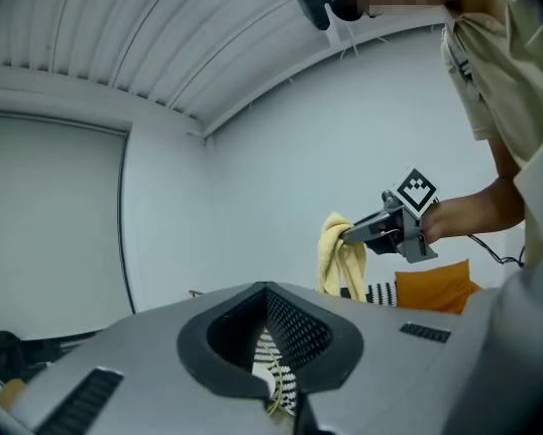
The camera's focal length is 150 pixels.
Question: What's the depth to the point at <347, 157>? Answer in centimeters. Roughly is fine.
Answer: I'd estimate 118cm.

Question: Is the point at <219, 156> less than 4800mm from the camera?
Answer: Yes

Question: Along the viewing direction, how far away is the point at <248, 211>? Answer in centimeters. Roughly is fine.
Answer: Roughly 168cm.

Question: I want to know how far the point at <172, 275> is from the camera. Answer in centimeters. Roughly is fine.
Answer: Roughly 129cm.

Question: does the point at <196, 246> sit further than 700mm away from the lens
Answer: Yes

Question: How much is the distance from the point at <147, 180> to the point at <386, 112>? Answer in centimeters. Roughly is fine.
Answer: It comes to 235cm.

